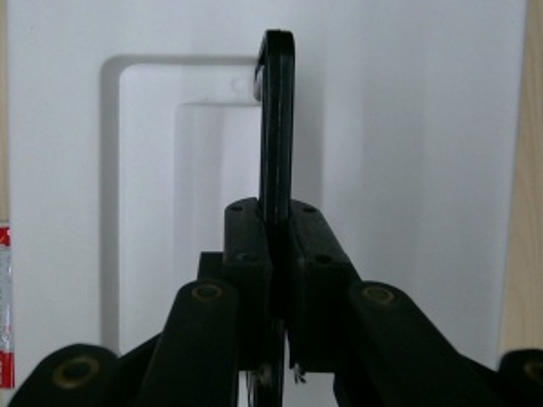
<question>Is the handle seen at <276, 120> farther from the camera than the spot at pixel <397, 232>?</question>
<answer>No</answer>
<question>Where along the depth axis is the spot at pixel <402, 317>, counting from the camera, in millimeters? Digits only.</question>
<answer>69</answer>
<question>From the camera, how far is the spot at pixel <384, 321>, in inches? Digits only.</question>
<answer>2.6</answer>
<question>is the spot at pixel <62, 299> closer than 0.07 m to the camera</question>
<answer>No</answer>
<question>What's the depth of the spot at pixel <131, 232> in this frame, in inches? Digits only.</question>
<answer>6.3</answer>
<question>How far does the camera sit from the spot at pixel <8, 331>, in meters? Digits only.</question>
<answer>0.261</answer>
